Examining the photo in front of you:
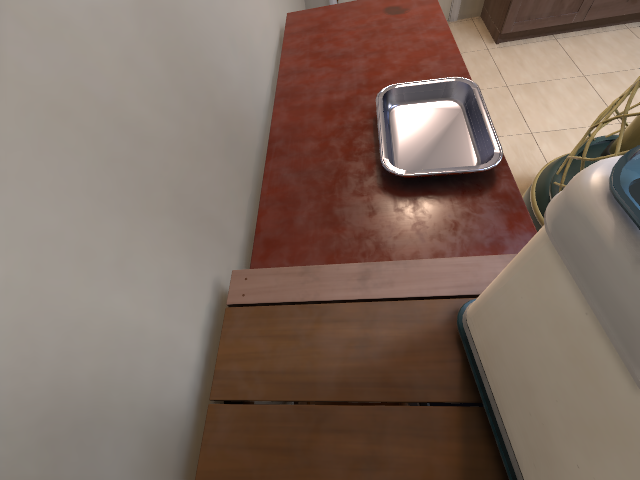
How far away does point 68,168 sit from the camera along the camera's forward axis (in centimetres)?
28.6

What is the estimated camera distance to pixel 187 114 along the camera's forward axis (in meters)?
0.498

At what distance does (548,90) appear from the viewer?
5.314 ft

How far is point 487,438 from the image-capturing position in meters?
0.357

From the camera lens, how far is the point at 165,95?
0.443m

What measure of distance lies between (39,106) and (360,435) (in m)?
0.496

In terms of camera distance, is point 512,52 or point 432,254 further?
point 512,52

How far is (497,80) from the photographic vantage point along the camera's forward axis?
5.664 feet

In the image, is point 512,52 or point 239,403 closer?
point 239,403

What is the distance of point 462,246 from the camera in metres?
0.589

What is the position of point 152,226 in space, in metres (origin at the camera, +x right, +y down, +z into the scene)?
(-0.227, -0.018, 0.396)

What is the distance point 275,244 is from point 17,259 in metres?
0.448

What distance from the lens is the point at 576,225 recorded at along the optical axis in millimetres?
176

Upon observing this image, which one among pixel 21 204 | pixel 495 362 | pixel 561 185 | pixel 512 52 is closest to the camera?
pixel 21 204

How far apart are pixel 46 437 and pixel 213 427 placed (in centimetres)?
20.4

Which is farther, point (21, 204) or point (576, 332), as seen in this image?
point (21, 204)

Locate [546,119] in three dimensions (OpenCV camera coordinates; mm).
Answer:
(1175, -625, 1517)

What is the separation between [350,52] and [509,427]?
1103 millimetres

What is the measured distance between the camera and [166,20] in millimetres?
458

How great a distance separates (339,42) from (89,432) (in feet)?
4.008

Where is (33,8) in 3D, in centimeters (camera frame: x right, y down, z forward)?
(-25.9, -20.9, 26.4)

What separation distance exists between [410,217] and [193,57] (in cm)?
52.4

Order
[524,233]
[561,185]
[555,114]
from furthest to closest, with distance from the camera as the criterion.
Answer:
[555,114]
[561,185]
[524,233]
